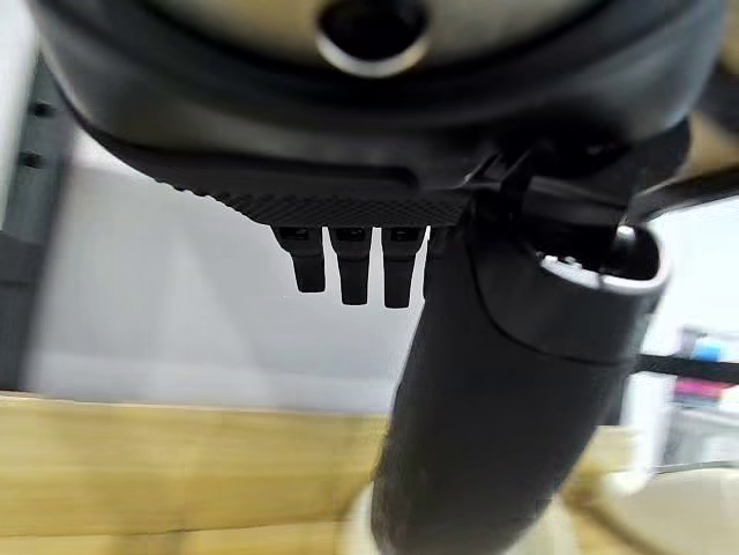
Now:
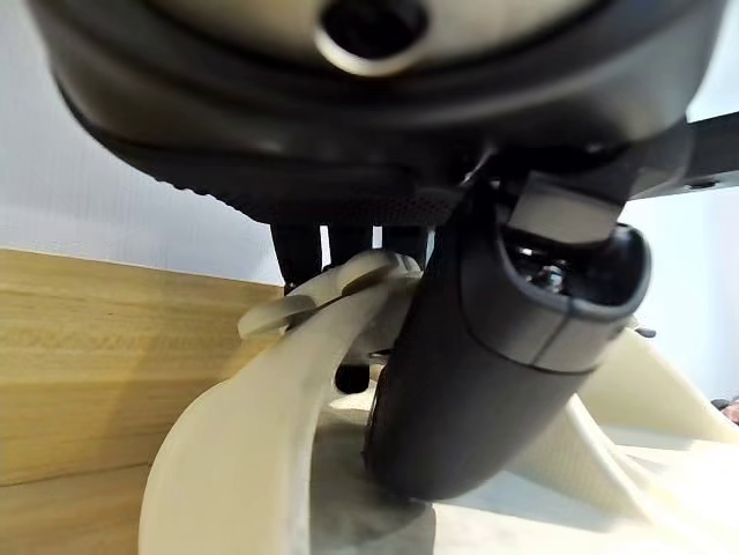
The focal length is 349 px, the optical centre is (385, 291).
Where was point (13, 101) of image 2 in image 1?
hidden
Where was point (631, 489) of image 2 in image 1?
out of view
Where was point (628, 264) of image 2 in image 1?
on the gripper
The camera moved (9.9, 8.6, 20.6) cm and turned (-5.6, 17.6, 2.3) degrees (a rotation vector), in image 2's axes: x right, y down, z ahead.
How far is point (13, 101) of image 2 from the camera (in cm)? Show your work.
Same point in image 1: hidden, so can't triangulate
Depth ~ 15.2 cm
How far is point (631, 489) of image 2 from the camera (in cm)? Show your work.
Same point in image 1: out of view, so can't triangulate
Depth ~ 11.2 cm
